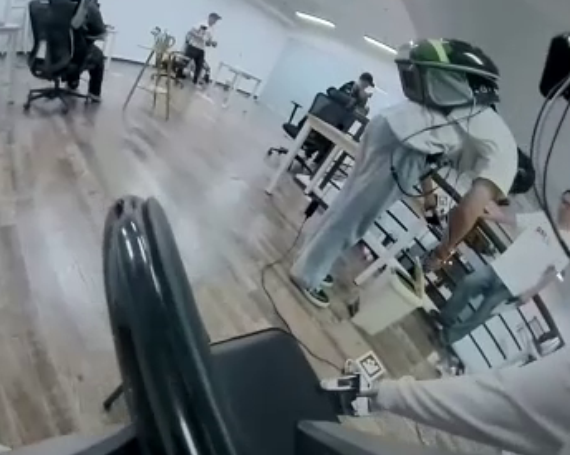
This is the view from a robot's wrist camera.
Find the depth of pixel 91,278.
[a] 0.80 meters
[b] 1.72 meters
a
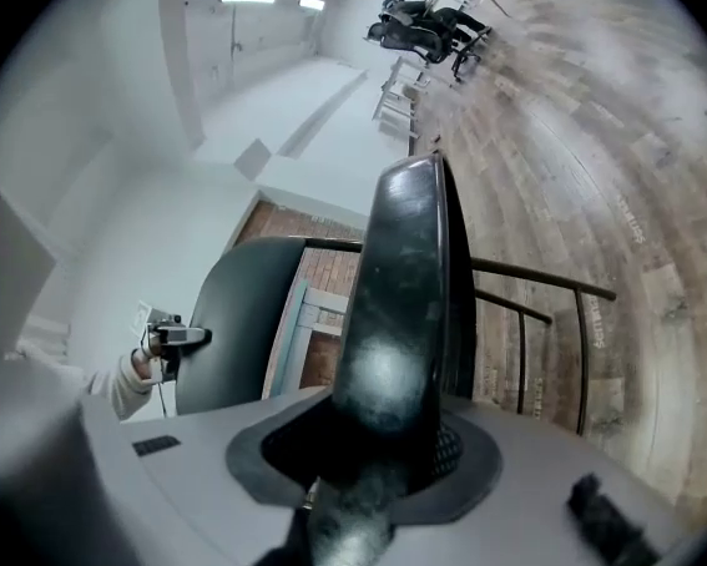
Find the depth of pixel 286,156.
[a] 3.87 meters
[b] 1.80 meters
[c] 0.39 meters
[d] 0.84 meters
b
